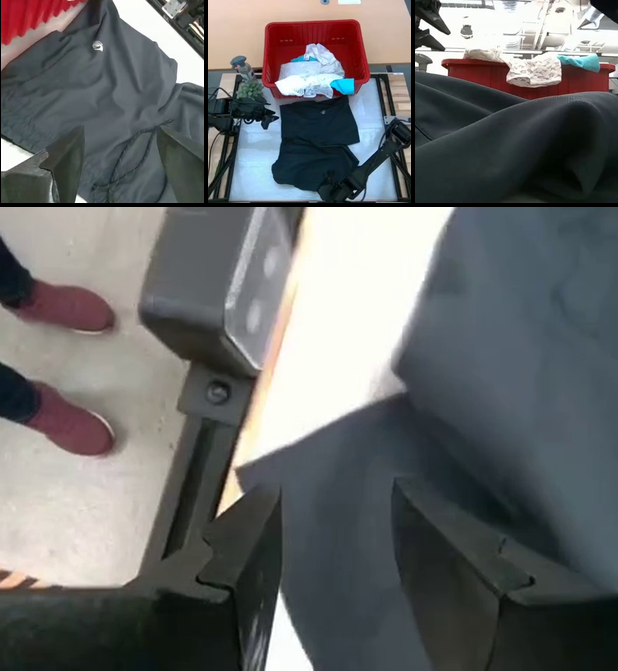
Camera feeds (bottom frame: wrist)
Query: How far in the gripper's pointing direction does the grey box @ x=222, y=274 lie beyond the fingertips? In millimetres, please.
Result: Approximately 29mm
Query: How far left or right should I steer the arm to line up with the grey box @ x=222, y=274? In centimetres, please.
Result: Left: 2.9cm
